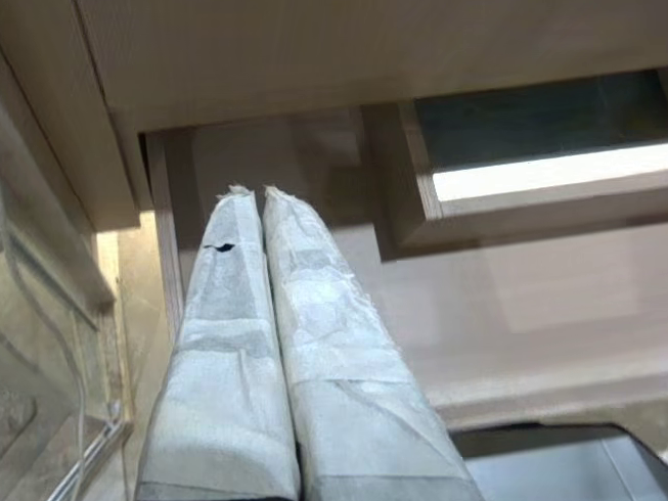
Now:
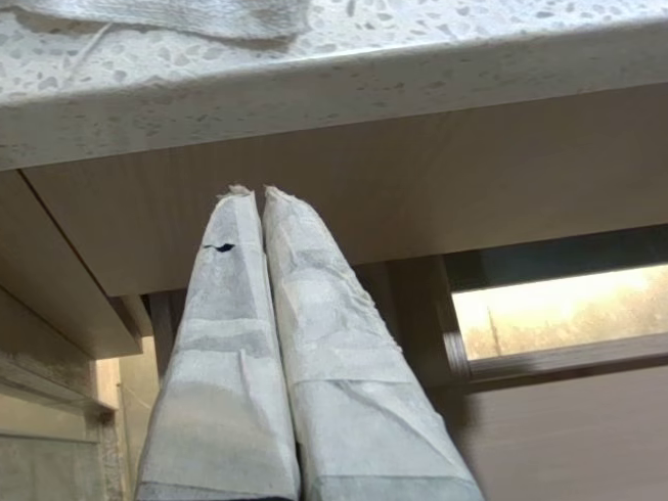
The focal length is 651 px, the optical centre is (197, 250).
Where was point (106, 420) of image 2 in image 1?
[106, 309]
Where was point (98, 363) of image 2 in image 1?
[99, 237]
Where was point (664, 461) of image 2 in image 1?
[630, 313]
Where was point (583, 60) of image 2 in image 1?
out of view
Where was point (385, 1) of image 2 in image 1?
out of view
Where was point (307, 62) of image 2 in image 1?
out of view
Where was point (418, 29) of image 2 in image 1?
out of view
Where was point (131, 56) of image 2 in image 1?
out of view
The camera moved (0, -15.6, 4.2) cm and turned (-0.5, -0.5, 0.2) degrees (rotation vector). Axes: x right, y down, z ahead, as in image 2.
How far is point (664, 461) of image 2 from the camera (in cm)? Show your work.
In image 1: (630, 313)
Lens distortion: too large to triangulate
Depth ≈ 65.9 cm
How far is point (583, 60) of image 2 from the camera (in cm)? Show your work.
In image 1: out of view, so can't triangulate
Depth ≈ 16.7 cm
